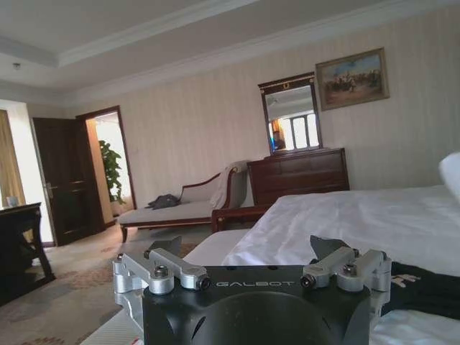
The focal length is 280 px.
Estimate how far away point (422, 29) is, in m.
3.239
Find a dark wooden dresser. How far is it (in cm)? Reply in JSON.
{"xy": [318, 170], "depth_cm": 331.0}
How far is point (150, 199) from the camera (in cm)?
458.7
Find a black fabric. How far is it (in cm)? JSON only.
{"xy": [168, 200], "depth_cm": 413.4}
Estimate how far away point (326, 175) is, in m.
3.289
